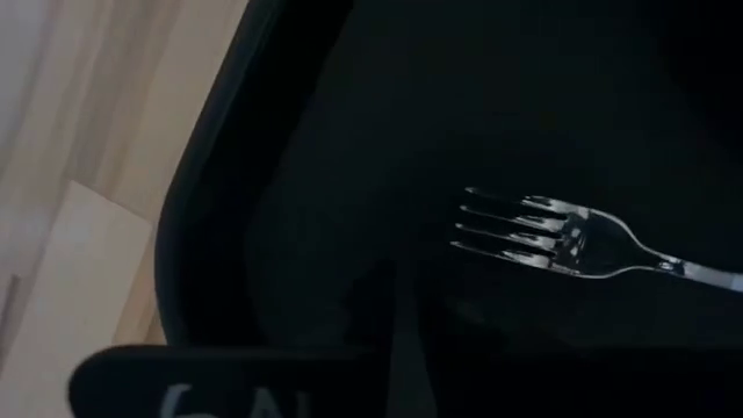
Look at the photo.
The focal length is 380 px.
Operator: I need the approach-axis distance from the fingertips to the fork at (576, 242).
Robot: About 1.7 centimetres.
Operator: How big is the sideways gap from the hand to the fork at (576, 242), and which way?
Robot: 5.7 centimetres to the right.
